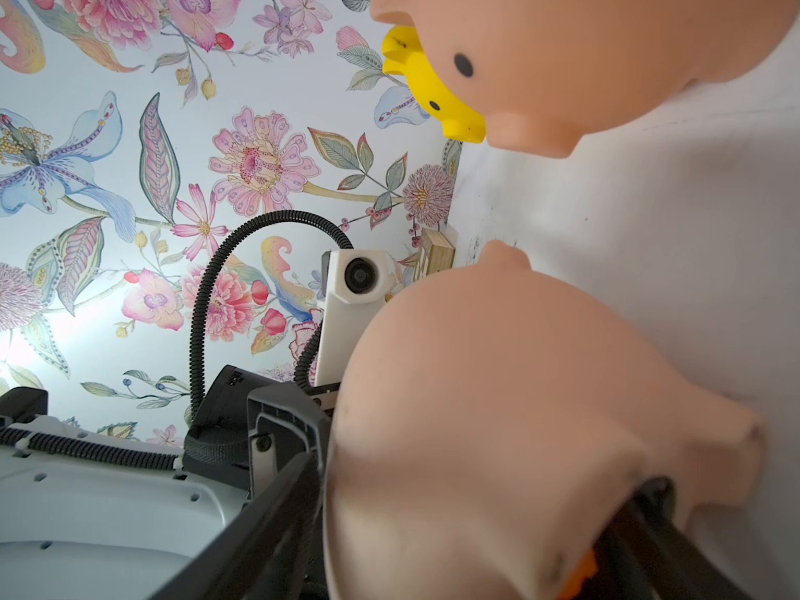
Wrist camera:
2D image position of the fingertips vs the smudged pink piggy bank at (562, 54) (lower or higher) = lower
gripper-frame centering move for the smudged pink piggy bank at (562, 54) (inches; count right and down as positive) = (1, -4)
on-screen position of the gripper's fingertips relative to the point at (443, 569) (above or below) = above
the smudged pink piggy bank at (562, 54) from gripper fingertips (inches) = 4
